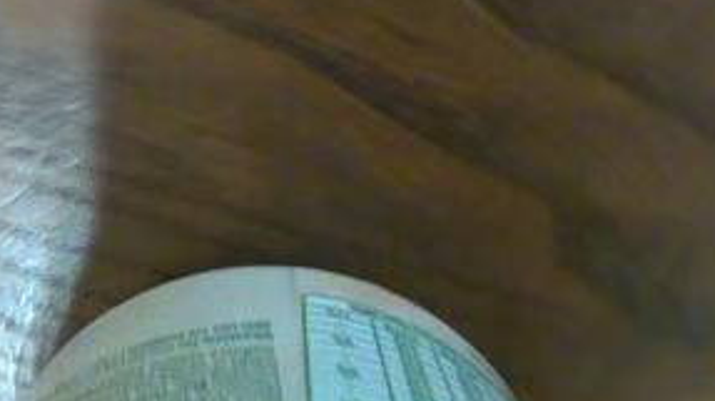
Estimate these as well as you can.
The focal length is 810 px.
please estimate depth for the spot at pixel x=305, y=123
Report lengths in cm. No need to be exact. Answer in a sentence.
The spot at pixel x=305, y=123 is at a depth of 9 centimetres.
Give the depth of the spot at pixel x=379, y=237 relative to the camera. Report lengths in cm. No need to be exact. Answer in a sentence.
The camera's distance to the spot at pixel x=379, y=237 comes out to 10 centimetres.
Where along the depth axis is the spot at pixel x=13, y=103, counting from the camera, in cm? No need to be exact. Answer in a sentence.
From where the picture was taken, the spot at pixel x=13, y=103 is about 9 centimetres away.
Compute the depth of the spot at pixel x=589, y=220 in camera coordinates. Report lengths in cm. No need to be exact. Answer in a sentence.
In camera coordinates, the spot at pixel x=589, y=220 has a depth of 10 centimetres.
